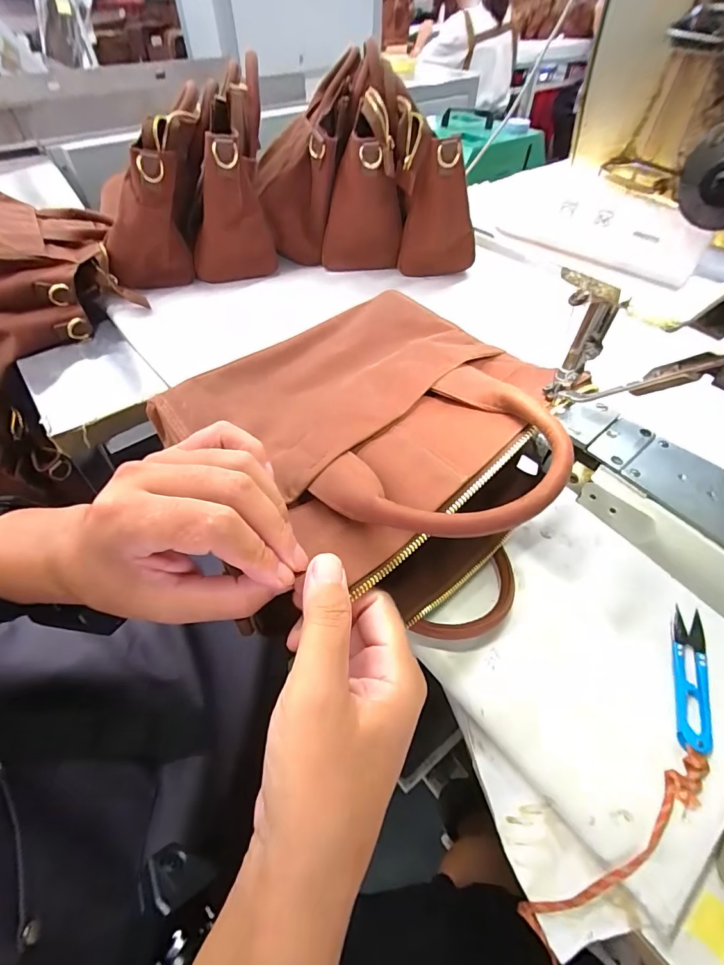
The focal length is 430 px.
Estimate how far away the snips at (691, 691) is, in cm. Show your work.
Edge pixels: (694, 613), (704, 756)
Actual size ≈ 9.8 cm
Apparent size = sqrt((704 - 694)^2 + (756 - 613)^2) = 143 px
Distance = focal length * actual size / apparent size = 430 * 9.8 / 143 = 29.5 cm
